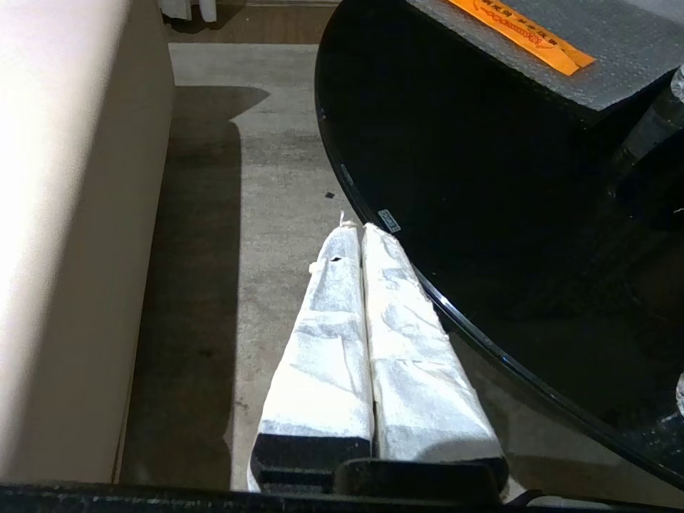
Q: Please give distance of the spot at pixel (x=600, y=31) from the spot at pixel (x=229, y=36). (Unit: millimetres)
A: Around 1025 millimetres.
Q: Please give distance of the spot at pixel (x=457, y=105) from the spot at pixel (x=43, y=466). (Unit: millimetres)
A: Around 513 millimetres.
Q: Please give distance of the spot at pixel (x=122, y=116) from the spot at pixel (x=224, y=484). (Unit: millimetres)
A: Around 522 millimetres.
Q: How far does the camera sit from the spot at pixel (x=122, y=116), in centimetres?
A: It's roughly 54.2 centimetres from the lens.
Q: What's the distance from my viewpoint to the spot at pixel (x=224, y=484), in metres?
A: Somewhere near 0.654 metres.
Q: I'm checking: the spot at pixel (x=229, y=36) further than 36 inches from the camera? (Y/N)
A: Y
